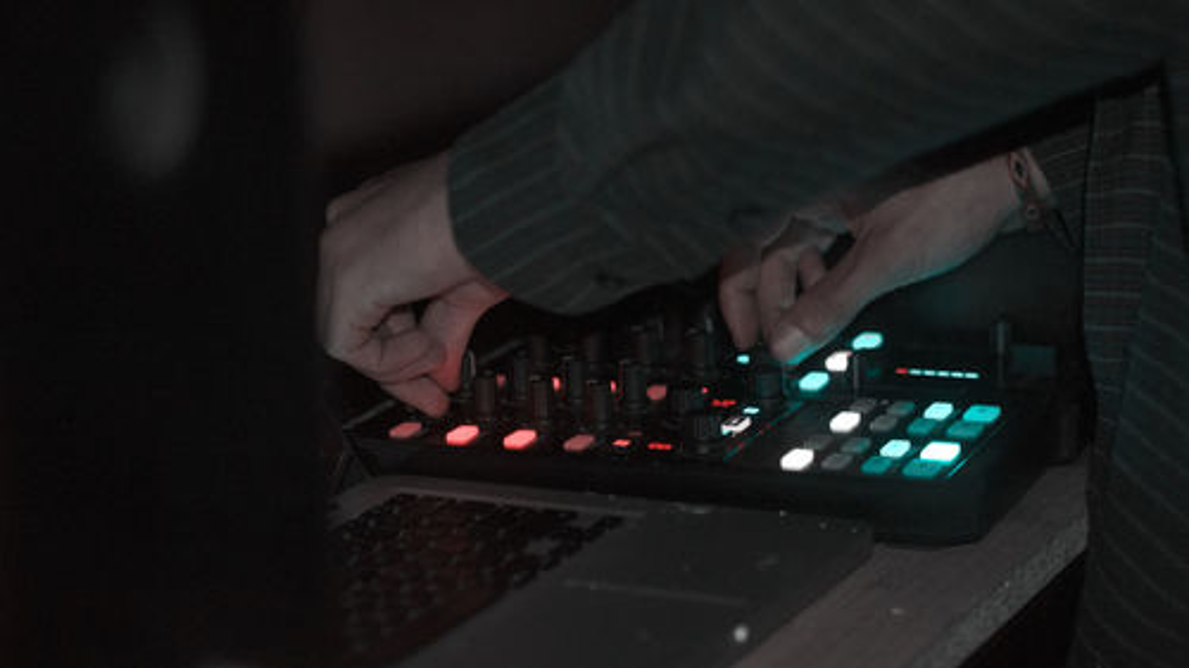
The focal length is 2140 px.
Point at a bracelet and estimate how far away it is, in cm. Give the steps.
Location: (1026, 191)
Opposite edges: (1014, 150), (1035, 229)
Apparent span = √((1035 - 1014)² + (229 - 150)²) = 82 px
Physical span ≈ 4.6 cm
Distance from the camera = focal length · physical span / apparent span = 2140 · 4.6 / 82 = 120.0 cm
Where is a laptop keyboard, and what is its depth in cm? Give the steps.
Location: (441, 566)
Opposite edges: (338, 602), (617, 517)
Apparent span = √((617 - 338)² + (602 - 517)²) = 292 px
Physical span ≈ 13.6 cm
Distance from the camera = focal length · physical span / apparent span = 2140 · 13.6 / 292 = 99.7 cm
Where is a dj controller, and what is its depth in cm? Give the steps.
Location: (752, 424)
Opposite edges: (360, 417), (1066, 431)
Apparent span = √((1066 - 360)² + (431 - 417)²) = 706 px
Physical span ≈ 37.8 cm
Distance from the camera = focal length · physical span / apparent span = 2140 · 37.8 / 706 = 114.6 cm
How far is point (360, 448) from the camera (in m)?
1.182
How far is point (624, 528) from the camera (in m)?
1.029
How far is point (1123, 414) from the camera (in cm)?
110.7
